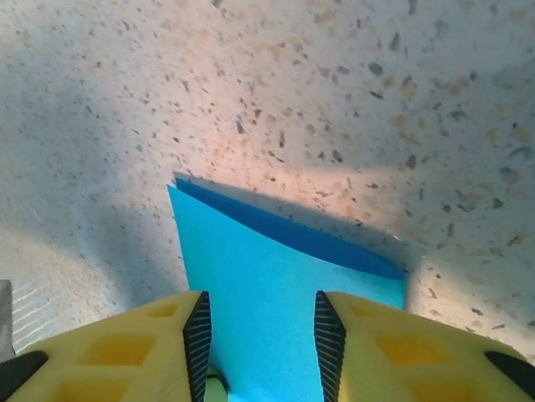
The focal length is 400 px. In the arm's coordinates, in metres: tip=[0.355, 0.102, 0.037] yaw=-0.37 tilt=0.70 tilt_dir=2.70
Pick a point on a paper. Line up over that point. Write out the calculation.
Paper: at (275, 270)
Going straight down, the gripper lands at: (330, 250)
Gap right in the picture: about -0.021 m
Gap up in the picture: about -0.018 m
Picture right, in the arm's axes = (cos(yaw), sin(yaw)) = (cos(-0.37), sin(-0.37)) = (0.932, -0.362)
Picture up, in the arm's axes = (-sin(yaw), cos(yaw)) = (0.362, 0.932)
Move = gap right * picture right + gap up * picture up = -0.021 * (0.932, -0.362) + (-0.018) * (0.362, 0.932) = (-0.026, -0.009) m
Target = tip + move = (0.355, 0.102) + (-0.026, -0.009) = (0.329, 0.093) m
Length of the move = sqrt((-0.026)^2 + (-0.009)^2) = 0.028 m
Lined up already (within 0.02 m)? 0.028 >= 0.02, so no
